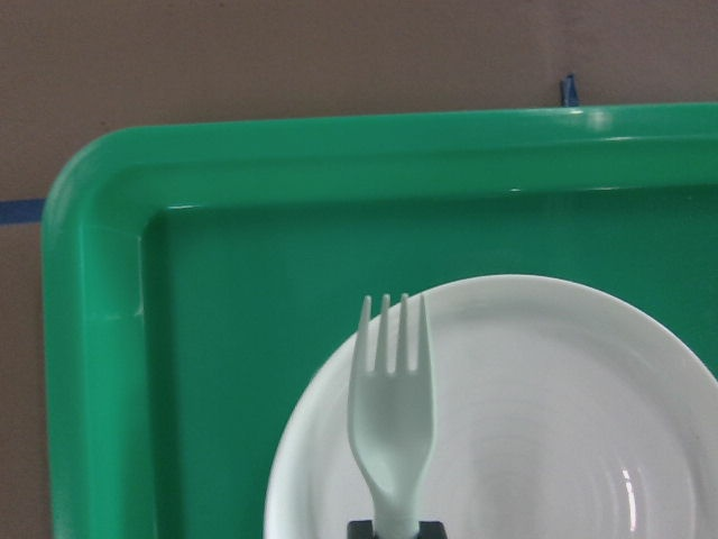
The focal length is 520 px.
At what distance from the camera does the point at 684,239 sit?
0.223 metres

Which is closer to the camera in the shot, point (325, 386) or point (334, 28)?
point (325, 386)

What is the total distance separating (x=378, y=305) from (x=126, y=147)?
0.112 m

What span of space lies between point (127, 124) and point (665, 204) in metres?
0.232

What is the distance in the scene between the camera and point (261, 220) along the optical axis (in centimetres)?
21.6

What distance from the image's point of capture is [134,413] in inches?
7.75

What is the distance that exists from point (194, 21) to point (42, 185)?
0.094 m

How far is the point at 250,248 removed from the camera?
0.704 ft

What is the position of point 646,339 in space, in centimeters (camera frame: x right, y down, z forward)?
(11.2, 2.6, 20.2)

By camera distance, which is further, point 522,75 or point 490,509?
point 522,75

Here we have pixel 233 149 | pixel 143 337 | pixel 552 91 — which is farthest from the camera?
pixel 552 91

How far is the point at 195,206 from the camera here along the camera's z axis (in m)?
0.212

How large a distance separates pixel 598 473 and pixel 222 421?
15.1 centimetres

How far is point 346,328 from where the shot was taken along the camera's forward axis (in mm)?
214

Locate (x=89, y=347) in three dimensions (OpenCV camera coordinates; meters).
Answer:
(-0.093, 0.026, 0.180)

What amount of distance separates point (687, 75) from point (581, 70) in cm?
4.8

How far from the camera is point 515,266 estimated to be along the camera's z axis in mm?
219

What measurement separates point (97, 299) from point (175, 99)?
0.299 feet

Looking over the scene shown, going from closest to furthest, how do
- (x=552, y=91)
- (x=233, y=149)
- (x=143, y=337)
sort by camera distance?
1. (x=233, y=149)
2. (x=143, y=337)
3. (x=552, y=91)

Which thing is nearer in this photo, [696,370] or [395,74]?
[696,370]

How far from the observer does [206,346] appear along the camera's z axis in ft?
0.692

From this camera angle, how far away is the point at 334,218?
21.7cm

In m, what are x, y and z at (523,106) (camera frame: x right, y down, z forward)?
(0.071, -0.072, 0.226)
